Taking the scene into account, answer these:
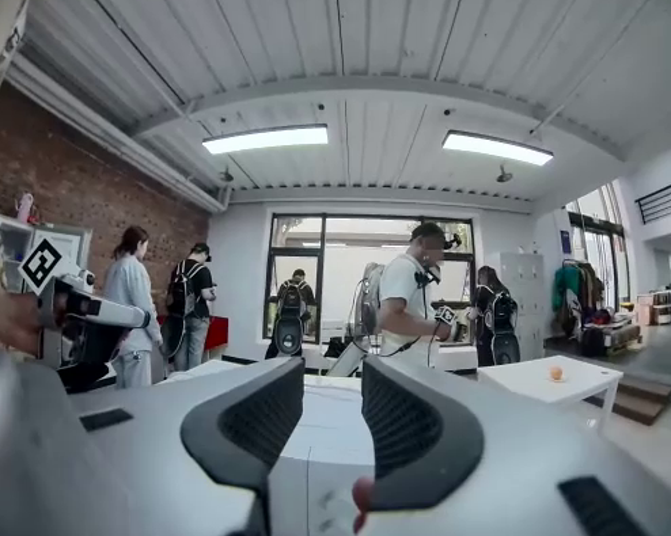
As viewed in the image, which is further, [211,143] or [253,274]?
[253,274]

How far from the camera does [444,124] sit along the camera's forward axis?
5.461ft

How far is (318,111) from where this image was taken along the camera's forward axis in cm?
168.4

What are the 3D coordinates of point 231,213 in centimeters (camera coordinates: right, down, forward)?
(-190.7, -98.7, 346.5)

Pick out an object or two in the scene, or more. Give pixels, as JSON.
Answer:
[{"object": "door", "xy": [272, 491]}]

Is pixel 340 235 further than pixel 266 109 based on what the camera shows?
Yes

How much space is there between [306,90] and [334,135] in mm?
781

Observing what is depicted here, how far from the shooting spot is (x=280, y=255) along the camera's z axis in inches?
140.16

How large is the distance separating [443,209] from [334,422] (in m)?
3.672

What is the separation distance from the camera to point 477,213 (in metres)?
3.116

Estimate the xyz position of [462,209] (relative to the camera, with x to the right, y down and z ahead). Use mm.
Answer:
(2231, -1013, 3191)

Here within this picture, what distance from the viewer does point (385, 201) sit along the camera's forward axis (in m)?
3.237

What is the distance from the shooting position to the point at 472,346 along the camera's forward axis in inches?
120.78

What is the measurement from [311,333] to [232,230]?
2283mm

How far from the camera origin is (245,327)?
3203 millimetres

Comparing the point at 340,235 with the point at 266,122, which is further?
the point at 340,235

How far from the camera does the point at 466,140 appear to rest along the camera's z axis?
1395 millimetres

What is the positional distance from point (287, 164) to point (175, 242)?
2056 mm
